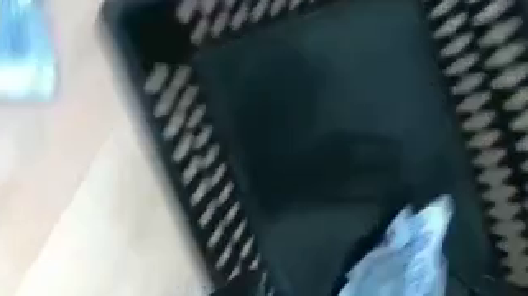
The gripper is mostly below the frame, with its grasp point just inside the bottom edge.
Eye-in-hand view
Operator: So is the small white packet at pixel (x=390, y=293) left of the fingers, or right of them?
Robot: right
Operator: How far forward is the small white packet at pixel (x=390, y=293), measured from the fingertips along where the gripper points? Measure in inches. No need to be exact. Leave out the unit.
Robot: 3
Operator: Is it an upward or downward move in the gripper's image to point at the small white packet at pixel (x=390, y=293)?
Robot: down
